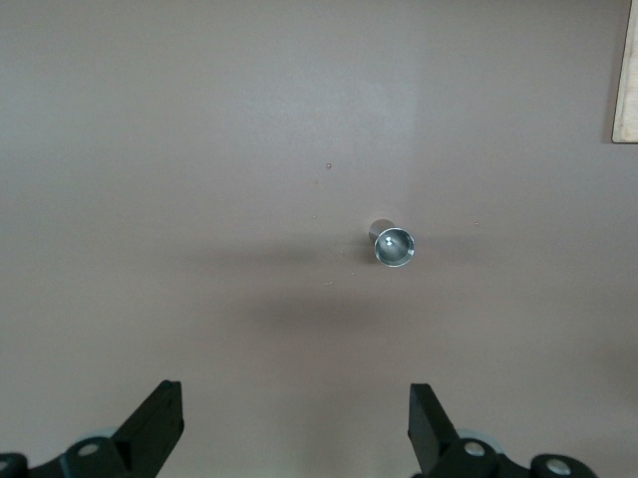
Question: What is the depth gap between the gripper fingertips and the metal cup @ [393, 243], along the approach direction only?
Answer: 31.9 cm

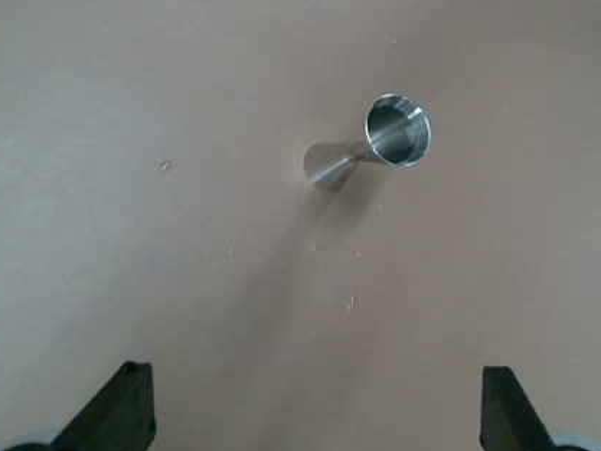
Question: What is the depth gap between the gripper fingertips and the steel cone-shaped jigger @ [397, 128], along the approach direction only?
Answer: 22.2 cm

